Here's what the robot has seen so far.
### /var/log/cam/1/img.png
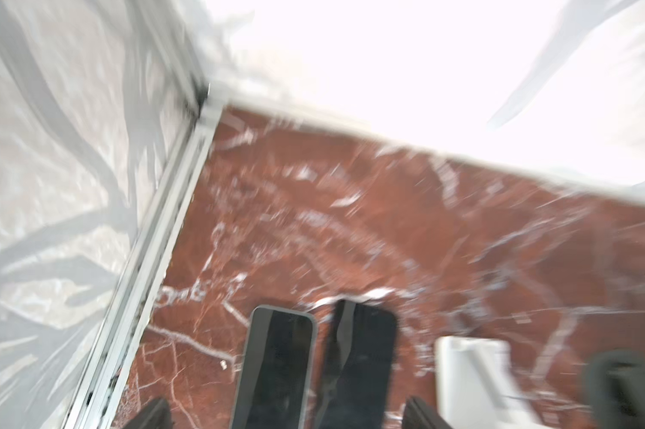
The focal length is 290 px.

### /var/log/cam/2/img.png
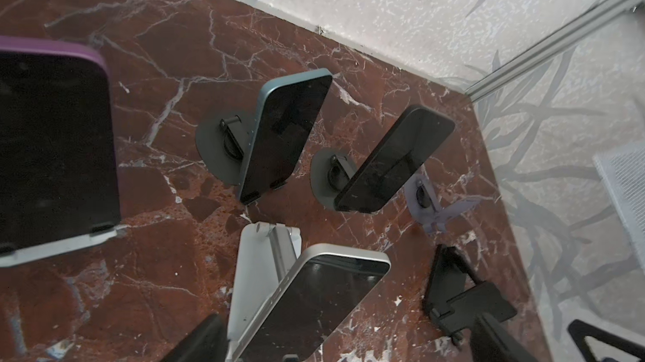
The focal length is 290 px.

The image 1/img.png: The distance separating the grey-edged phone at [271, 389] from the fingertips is 223 millimetres.
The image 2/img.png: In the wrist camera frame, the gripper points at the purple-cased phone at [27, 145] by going up.
